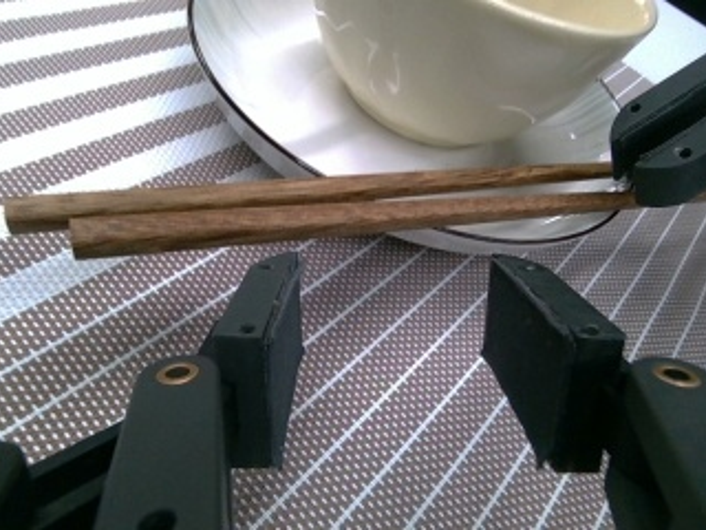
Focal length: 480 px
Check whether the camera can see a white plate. Yes.
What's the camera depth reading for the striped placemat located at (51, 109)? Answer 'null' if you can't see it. 6.1 inches.
